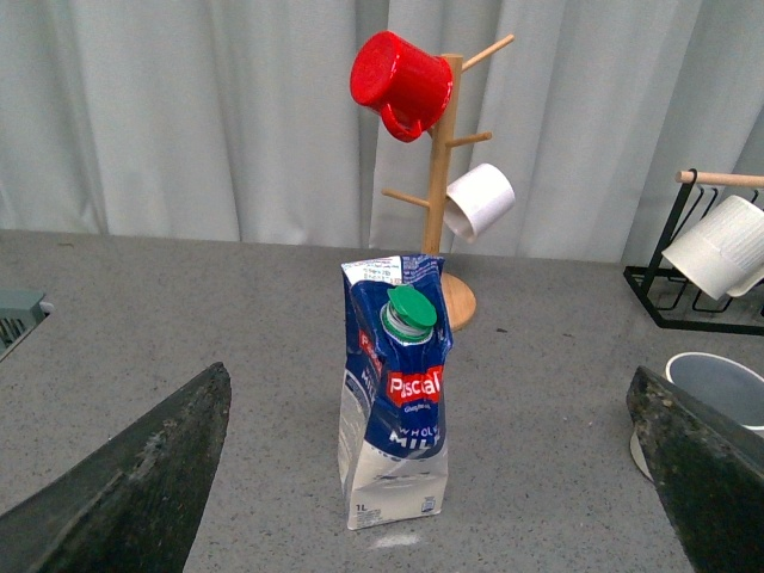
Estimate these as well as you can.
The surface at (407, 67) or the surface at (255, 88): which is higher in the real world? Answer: the surface at (407, 67)
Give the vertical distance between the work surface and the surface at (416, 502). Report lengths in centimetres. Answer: 2.6 centimetres
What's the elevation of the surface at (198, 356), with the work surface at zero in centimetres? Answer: 0.0 centimetres
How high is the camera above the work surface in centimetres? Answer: 35.3 centimetres
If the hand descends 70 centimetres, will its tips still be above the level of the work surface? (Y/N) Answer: N
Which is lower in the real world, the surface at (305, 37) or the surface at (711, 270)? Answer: the surface at (711, 270)
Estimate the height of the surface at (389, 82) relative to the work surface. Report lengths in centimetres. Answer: 27.7 centimetres
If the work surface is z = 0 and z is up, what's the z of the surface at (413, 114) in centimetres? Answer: 24.8 centimetres
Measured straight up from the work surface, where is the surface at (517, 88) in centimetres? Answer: 24.4 centimetres
